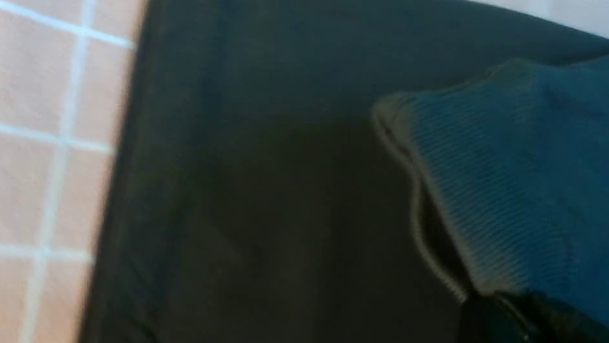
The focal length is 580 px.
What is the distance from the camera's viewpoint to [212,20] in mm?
214

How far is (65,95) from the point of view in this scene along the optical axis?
195 millimetres

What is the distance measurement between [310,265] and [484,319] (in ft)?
0.395

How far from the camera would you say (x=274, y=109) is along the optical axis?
8.64 inches

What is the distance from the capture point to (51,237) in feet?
0.628

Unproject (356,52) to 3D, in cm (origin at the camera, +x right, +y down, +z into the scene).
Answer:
(2.0, -4.7, 23.2)

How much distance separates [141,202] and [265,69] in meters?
0.067

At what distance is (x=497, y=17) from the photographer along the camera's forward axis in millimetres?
254

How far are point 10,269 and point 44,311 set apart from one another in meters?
0.018

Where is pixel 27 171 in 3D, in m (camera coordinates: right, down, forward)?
(-0.091, 0.000, 0.189)

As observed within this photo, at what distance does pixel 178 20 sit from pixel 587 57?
0.594ft

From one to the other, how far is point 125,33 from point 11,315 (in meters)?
0.102

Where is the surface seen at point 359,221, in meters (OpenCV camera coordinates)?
(0.022, 0.020, 0.229)

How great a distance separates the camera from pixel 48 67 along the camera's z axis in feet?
0.634

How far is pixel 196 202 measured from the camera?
208 mm

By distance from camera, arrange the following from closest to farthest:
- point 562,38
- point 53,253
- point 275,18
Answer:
point 53,253 < point 275,18 < point 562,38

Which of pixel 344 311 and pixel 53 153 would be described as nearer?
pixel 53 153

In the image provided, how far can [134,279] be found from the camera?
0.200 meters

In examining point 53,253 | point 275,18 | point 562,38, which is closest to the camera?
point 53,253

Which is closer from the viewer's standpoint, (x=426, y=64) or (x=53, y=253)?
(x=53, y=253)

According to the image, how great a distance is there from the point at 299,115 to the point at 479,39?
3.43 inches

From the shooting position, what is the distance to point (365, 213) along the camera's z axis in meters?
0.231

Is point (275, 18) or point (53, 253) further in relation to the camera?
point (275, 18)
